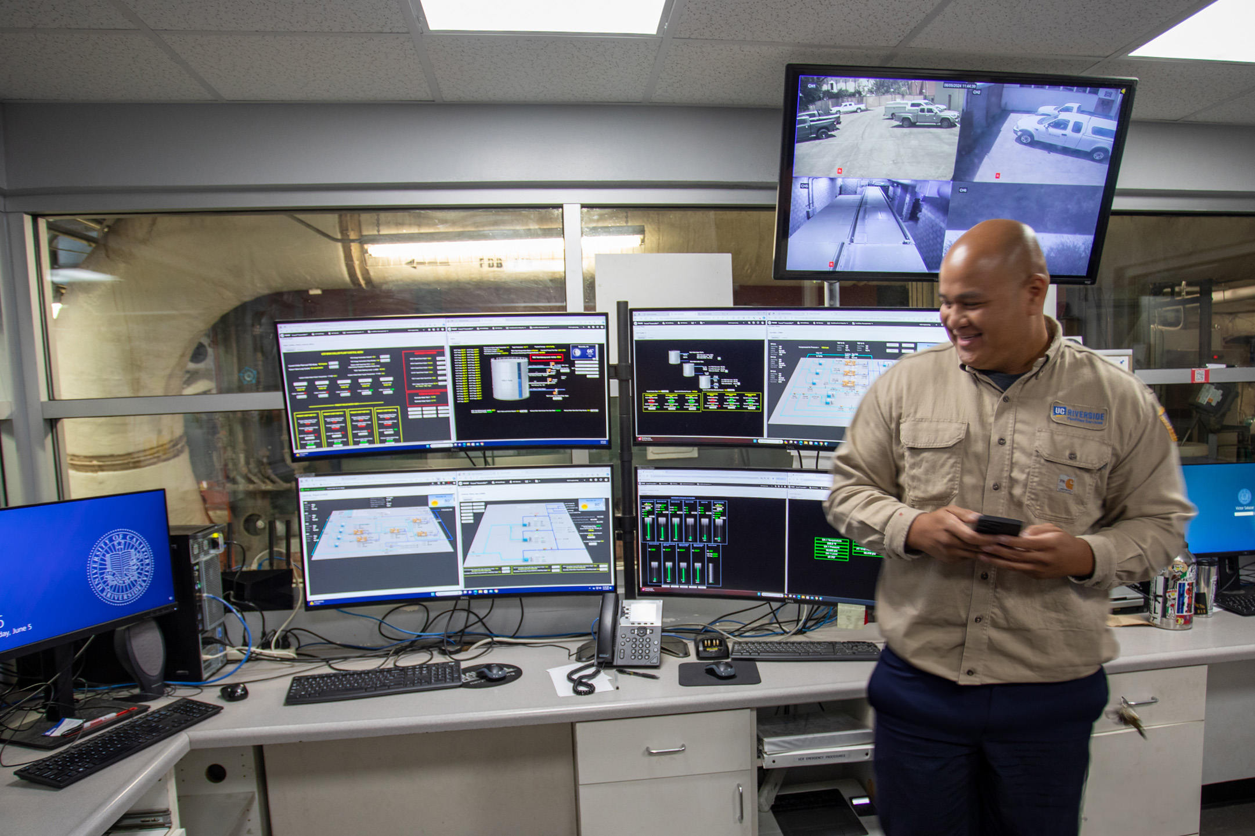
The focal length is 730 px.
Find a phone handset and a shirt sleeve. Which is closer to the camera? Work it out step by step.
Phone handset: at (599, 648), depth ≈ 162.5 cm
Shirt sleeve: at (1141, 506), depth ≈ 113.0 cm
Comparison: 113.0 < 162.5
Closer: shirt sleeve
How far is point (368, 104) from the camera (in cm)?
187.8
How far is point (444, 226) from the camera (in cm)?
200.4
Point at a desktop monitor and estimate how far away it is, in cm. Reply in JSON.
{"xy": [941, 167], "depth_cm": 171.3}
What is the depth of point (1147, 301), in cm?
227.2
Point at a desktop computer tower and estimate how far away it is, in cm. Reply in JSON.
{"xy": [184, 621], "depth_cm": 162.8}
